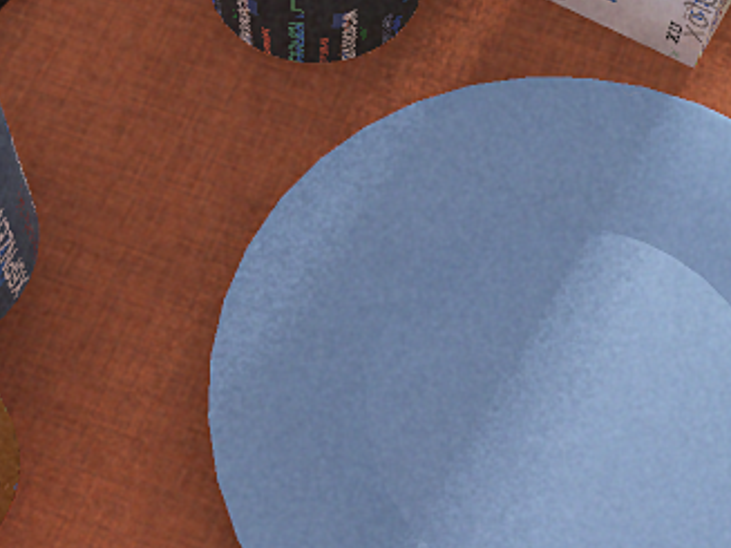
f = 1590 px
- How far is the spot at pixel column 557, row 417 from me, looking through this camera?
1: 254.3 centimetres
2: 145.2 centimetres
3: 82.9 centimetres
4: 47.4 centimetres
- 4
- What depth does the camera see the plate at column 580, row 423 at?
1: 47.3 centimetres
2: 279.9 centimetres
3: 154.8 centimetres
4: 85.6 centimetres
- 1
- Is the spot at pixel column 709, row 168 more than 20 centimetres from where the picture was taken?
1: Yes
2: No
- 1
